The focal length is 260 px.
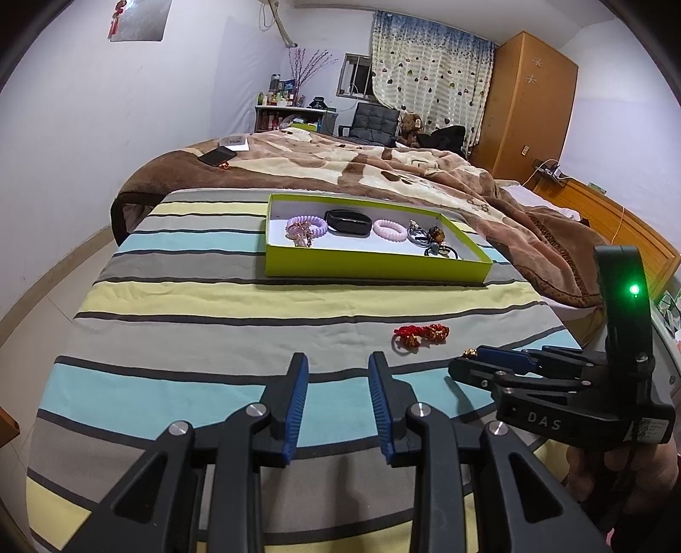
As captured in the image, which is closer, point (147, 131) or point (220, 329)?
point (220, 329)

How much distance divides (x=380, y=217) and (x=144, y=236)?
33.6cm

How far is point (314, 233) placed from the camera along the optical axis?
12.32 inches

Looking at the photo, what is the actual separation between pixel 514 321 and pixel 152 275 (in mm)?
399

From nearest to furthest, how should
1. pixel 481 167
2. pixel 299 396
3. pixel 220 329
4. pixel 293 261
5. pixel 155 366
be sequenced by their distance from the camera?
pixel 299 396 < pixel 155 366 < pixel 220 329 < pixel 293 261 < pixel 481 167

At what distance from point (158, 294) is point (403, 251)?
28.6 cm

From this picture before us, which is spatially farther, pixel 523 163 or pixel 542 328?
pixel 523 163

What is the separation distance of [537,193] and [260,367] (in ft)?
7.38

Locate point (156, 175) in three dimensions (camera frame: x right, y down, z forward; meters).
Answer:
(-0.530, -0.344, 0.578)

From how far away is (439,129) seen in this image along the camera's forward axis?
2114 mm

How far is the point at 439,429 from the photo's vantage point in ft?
0.22

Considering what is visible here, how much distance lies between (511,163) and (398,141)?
3.746 feet

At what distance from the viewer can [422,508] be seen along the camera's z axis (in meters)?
0.04

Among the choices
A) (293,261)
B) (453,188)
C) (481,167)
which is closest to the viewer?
(293,261)

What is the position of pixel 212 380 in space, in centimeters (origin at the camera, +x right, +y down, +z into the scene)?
(-8.1, 5.7, 15.1)

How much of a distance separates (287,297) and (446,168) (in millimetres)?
1391

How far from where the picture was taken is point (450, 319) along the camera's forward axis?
0.24m

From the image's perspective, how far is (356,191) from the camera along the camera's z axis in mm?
695

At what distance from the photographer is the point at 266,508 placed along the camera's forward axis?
96 millimetres

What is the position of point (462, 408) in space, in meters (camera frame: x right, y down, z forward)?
(0.092, 0.086, 0.164)

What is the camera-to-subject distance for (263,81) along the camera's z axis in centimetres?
189.9

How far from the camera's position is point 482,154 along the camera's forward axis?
1.87 m

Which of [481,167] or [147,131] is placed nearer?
[147,131]
